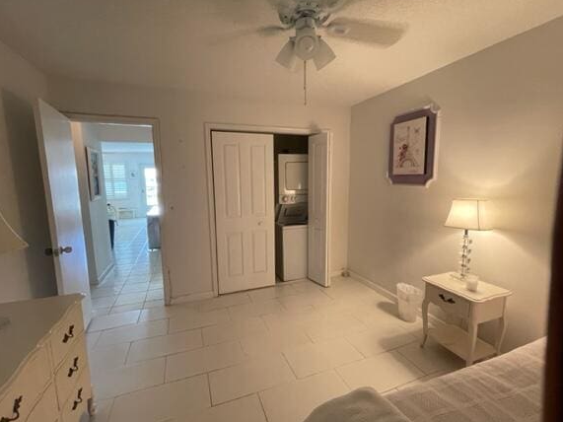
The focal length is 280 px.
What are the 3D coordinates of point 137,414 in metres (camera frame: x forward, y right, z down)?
(1.68, -0.88, 1.24)

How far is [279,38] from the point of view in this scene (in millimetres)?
1885

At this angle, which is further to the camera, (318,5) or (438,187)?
(438,187)

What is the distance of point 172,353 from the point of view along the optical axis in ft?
7.35

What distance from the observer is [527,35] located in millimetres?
1818

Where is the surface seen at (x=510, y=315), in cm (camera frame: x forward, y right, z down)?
(203, 167, 76)

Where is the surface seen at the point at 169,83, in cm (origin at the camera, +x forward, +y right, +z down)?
(267, -109, -124)

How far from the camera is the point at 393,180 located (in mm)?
2953

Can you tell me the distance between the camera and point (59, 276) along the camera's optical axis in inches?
79.7

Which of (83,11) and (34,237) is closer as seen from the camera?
(83,11)

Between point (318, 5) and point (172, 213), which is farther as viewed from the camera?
point (172, 213)

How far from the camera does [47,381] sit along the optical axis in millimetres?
1200

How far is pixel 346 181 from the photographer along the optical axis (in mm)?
3722

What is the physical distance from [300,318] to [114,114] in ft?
8.88

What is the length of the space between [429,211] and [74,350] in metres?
2.84

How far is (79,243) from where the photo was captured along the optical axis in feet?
8.24

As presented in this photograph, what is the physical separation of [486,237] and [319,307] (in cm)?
168

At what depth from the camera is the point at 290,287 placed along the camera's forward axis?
356 centimetres

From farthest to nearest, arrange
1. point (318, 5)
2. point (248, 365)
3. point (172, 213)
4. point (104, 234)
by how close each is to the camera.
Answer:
point (104, 234)
point (172, 213)
point (248, 365)
point (318, 5)

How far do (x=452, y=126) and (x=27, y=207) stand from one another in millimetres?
3426

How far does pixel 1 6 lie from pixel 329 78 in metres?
2.29

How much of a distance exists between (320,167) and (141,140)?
12.6ft

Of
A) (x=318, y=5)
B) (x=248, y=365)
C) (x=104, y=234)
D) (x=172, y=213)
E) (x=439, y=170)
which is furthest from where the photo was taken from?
(x=104, y=234)
